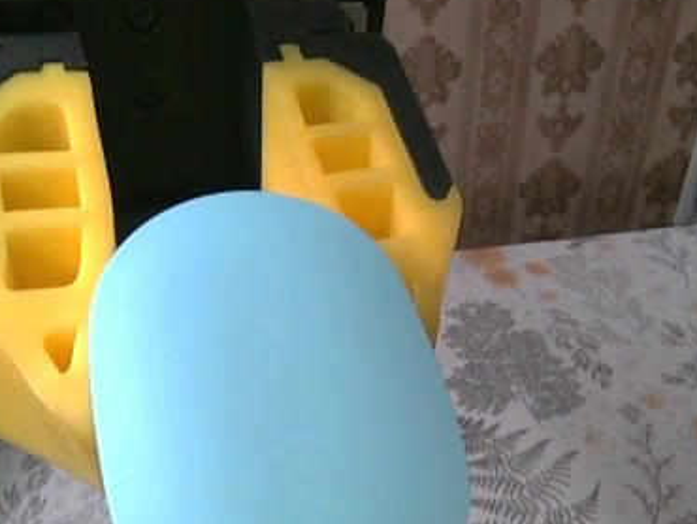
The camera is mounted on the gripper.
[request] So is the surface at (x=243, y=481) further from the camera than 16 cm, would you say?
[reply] no
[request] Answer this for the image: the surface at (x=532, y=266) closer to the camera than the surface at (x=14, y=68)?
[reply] no
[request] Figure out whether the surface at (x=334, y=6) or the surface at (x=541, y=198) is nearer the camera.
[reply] the surface at (x=334, y=6)
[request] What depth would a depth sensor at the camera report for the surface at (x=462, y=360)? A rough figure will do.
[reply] ~61 cm
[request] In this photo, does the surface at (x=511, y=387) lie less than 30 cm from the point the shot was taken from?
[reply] no
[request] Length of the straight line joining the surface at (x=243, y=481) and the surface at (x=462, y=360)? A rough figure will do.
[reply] ~55 cm
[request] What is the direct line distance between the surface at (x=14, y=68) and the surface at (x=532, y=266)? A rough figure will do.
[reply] ~65 cm
